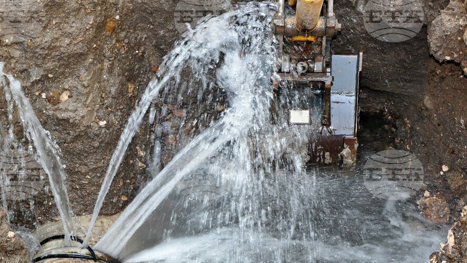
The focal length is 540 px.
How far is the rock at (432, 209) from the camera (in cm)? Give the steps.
Edges: (419, 209), (449, 209)
Actual size ≈ 27.1 cm
Apparent size = 449 - 419 = 30 px
Distance from the camera = focal length · actual size / apparent size = 540 · 27.1 / 30 = 487.8 cm
